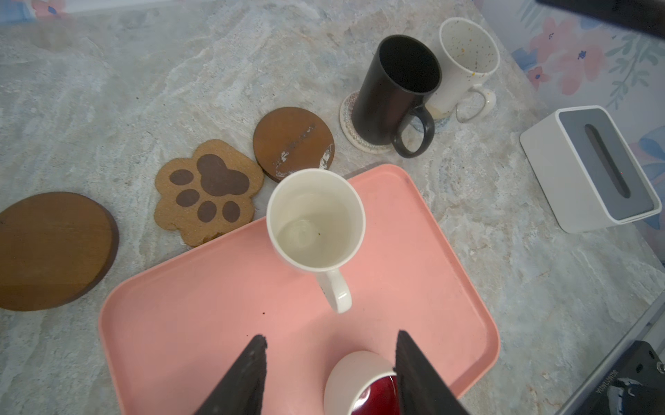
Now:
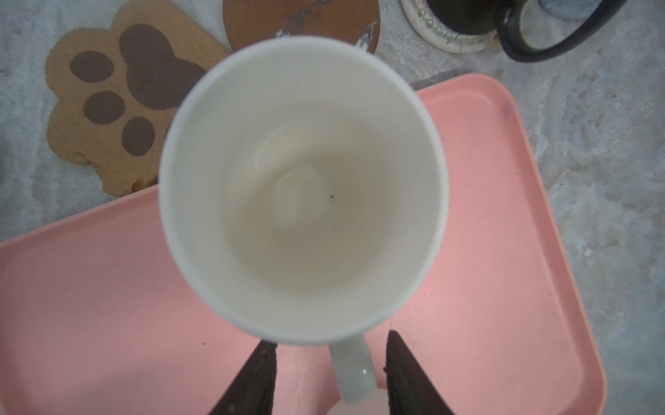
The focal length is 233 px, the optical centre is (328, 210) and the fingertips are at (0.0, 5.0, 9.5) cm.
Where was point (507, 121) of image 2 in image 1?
[408, 185]
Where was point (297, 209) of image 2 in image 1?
[301, 241]
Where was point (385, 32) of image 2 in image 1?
[337, 147]
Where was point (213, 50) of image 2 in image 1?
[247, 163]
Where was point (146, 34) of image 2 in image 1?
[211, 158]
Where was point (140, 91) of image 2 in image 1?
[208, 187]
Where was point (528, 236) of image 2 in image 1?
[435, 246]
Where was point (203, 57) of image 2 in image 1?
[242, 167]
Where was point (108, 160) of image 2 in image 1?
[189, 226]
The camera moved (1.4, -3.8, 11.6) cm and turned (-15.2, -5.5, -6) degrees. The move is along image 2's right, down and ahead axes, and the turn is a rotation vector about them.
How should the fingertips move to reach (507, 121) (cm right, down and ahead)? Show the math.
Match in image 1: (408, 185)
Lens distortion: small
With the camera's turn undone = (408, 185) rotated by (15.2, 5.5, 6) degrees = (446, 128)
Disparity in x = 446 − 507 = -61 px
Pixels from centre = 446 − 328 = 118 px
Depth = (focal length × move right − pixels from centre × move ahead) / disparity = (233 × 1.4 − 118 × 11.6) / (-61) = (326.2 − 1368.8) / (-61) = -1042.6 / (-61) = 17.1 cm
Right of the camera ≈ 13.2 cm
Down from the camera ≈ -6.1 cm
Offset = (right, down, depth) − fingertips = (13.2, -6.1, 17.1) − (0.0, 5.0, 9.5) = (13.2, -11.1, 7.6) cm
Between the fingers? no
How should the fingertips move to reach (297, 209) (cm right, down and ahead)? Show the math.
Match in image 1: (301, 241)
Lens distortion: small, but non-square pixels can throw off triangulation
Depth ≈ 15.5 cm
Right of the camera = (x − centre x) × depth / focal length = (297 − 328) × 15.5 / 233 = -2.1 cm
Down from the camera = (y − centre y) × depth / focal length = (209 − 210) × 15.5 / 233 = -0.1 cm
Offset = (right, down, depth) − fingertips = (-2.1, -0.1, 15.5) − (0.0, 5.0, 9.5) = (-2.1, -5.1, 6.0) cm
Between the fingers? no
